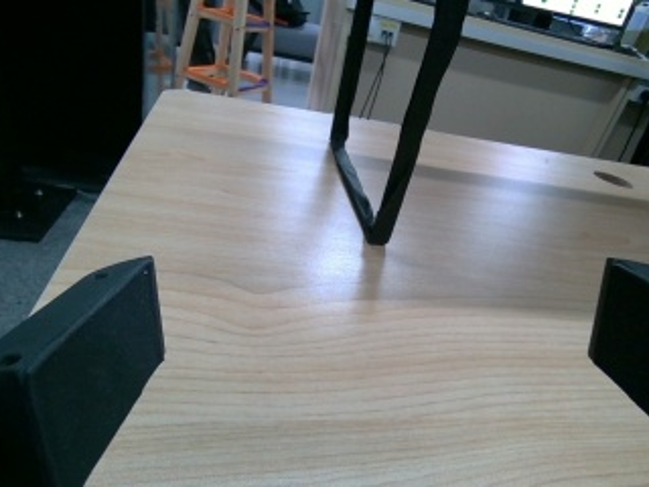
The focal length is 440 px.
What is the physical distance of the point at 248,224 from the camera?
264 millimetres

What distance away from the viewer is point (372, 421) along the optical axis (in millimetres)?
162

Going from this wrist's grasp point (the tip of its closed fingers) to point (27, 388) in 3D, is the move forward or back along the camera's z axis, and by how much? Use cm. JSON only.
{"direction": "back", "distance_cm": 5.8}

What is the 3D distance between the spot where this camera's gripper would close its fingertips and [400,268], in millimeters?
146

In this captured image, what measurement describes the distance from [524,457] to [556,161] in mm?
472

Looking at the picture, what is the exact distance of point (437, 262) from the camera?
270mm

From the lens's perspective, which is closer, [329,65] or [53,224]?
[53,224]

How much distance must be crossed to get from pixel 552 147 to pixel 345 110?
5.621 feet

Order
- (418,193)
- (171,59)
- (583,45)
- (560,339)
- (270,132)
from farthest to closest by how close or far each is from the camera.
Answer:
(171,59), (583,45), (270,132), (418,193), (560,339)

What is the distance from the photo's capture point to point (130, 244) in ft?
0.736

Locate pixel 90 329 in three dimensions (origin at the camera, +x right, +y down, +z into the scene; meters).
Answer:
(-0.036, 0.013, 0.068)

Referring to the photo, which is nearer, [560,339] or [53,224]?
[560,339]

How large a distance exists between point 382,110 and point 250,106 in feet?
4.107

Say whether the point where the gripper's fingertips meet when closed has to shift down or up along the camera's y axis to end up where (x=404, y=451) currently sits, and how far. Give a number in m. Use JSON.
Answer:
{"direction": "down", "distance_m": 0.065}

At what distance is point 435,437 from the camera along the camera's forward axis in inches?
6.32

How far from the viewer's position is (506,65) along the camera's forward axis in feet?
5.271

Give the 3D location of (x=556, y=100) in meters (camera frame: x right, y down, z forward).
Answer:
(0.911, -0.561, 1.701)

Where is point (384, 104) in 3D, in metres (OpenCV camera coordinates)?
(0.222, -0.514, 1.625)

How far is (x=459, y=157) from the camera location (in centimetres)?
47.2

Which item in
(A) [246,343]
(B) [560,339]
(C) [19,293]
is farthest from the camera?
(C) [19,293]

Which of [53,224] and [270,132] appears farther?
[53,224]

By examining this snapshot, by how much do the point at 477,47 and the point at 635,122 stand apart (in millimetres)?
792

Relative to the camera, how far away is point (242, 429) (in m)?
0.148

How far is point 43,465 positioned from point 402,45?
5.461ft

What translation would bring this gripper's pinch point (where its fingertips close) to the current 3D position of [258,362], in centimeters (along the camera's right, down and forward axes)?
(-3.8, 3.9, 6.2)

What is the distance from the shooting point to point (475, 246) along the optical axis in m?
0.300

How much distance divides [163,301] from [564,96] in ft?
6.255
